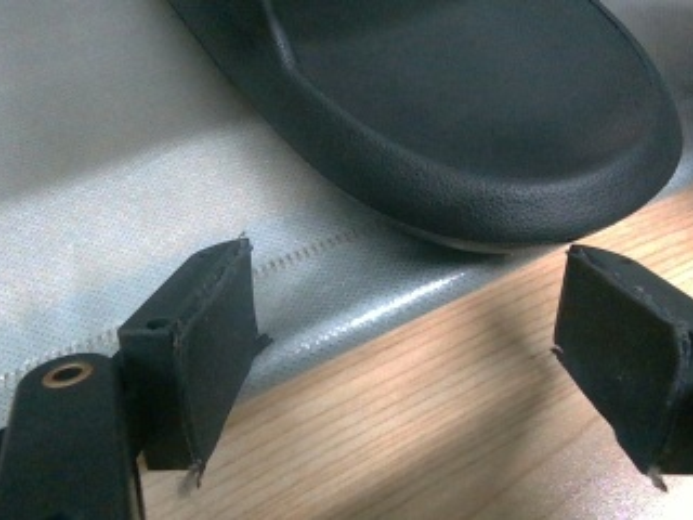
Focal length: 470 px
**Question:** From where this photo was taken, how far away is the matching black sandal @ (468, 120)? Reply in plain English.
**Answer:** In camera coordinates, the matching black sandal @ (468, 120) has a depth of 10.1 cm.

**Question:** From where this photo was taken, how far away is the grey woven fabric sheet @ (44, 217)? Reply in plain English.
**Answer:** In camera coordinates, the grey woven fabric sheet @ (44, 217) has a depth of 13.0 cm.

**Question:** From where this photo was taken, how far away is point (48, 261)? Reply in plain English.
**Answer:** In camera coordinates, point (48, 261) has a depth of 12.2 cm.

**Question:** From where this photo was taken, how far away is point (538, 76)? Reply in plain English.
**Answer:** In camera coordinates, point (538, 76) has a depth of 10.8 cm.

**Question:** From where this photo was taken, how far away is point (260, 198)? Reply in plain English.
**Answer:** In camera coordinates, point (260, 198) has a depth of 13.1 cm.

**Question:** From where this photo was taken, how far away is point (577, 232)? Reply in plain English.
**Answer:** In camera coordinates, point (577, 232) has a depth of 9.4 cm.

